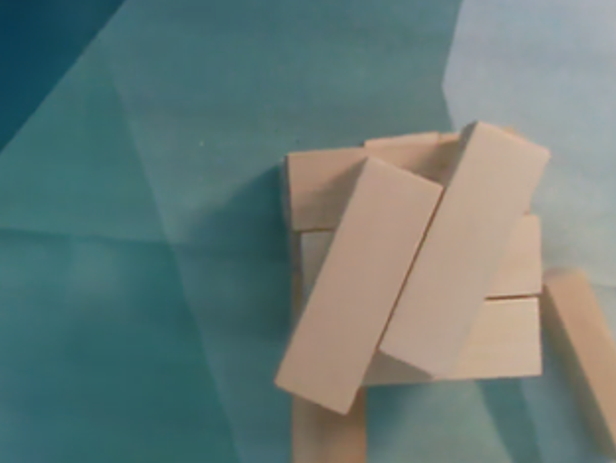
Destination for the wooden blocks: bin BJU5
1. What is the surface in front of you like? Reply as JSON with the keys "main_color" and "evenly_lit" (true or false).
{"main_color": "teal", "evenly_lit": false}
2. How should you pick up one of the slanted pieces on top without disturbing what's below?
Grip its long sides gently, lift straight up
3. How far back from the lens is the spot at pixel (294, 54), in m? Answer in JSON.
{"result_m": 0.356}
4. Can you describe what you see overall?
A pile of plain, light wooden blocks sits on a teal surface, with two blocks lying at a slant across the top. Another block lies off to the right, and one more extends out of view at the bottom. Patches of light and shadow fall across the surface.
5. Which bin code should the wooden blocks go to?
BJU5
